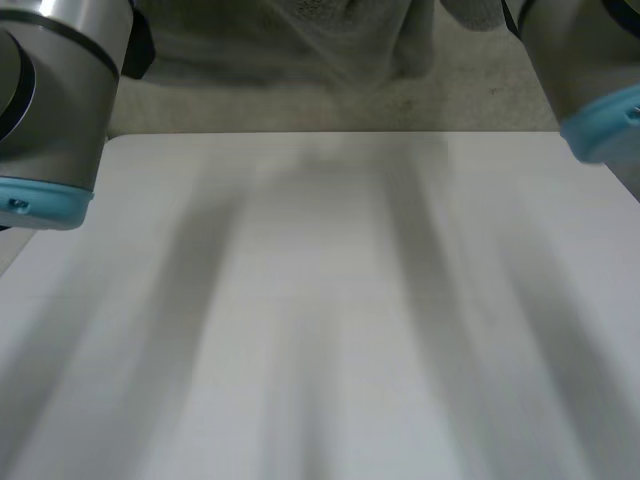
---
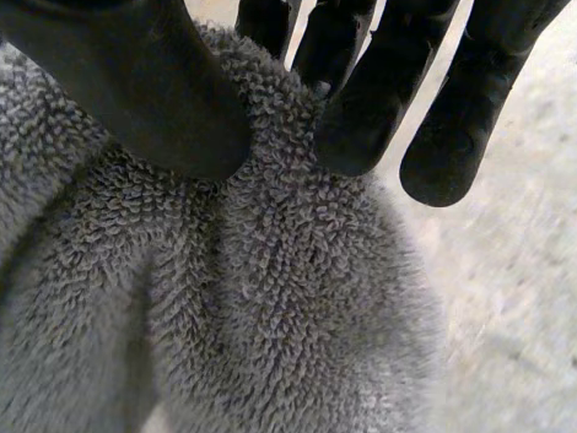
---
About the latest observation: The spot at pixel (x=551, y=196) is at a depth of 58.7 cm.
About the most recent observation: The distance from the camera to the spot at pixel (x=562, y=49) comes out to 64.8 cm.
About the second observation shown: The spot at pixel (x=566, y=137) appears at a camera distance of 60.9 cm.
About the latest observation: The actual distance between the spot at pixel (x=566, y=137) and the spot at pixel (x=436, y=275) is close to 24.7 cm.
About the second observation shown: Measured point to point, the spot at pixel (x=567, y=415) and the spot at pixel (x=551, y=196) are 24.6 cm apart.
